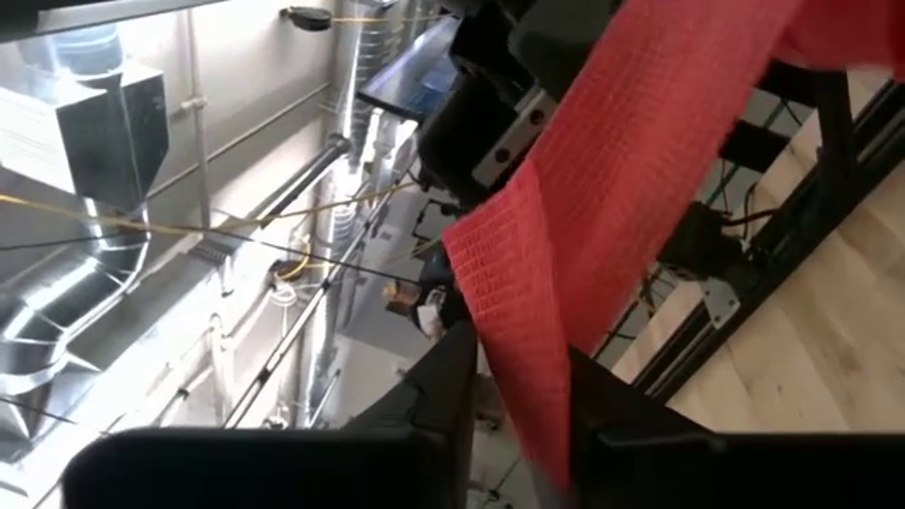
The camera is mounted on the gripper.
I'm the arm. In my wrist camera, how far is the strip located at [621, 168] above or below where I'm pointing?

A correction of 1.6 inches up.

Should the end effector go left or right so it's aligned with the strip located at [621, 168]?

Right, as far as I can tell.

